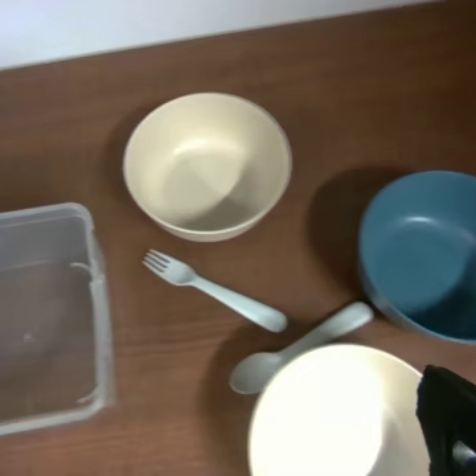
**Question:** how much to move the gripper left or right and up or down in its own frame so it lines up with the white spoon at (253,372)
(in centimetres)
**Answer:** You'd move 6.0 centimetres to the right and 22.0 centimetres down.

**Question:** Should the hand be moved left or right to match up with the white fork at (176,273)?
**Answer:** Should be left.

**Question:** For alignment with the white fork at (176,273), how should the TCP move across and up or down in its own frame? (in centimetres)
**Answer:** To line the gripper up with the white fork at (176,273) in its own frame, it should move 1.6 centimetres to the left and 15.4 centimetres down.

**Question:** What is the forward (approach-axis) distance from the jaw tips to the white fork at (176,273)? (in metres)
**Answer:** I'd say 0.328 metres.

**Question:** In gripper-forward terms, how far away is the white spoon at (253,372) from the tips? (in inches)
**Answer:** I'd say 9.9 inches.

